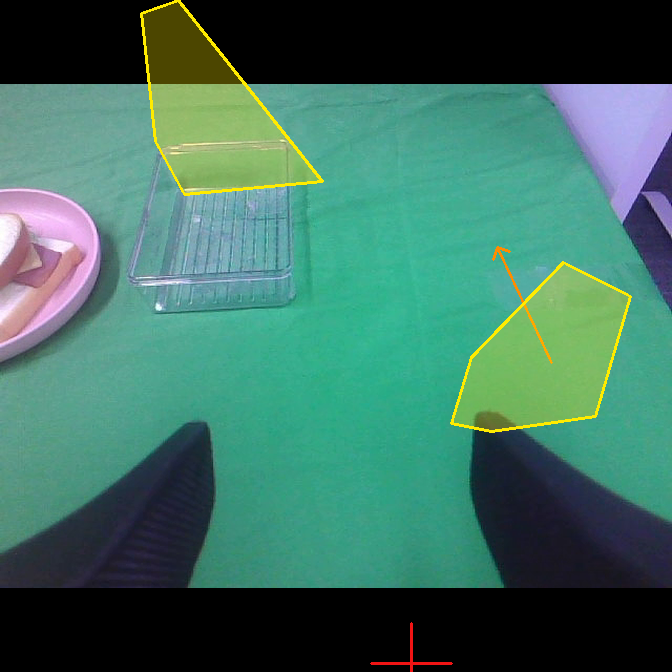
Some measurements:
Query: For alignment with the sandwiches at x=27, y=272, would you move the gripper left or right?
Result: left
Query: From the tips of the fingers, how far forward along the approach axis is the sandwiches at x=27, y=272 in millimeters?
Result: approximately 339 millimeters
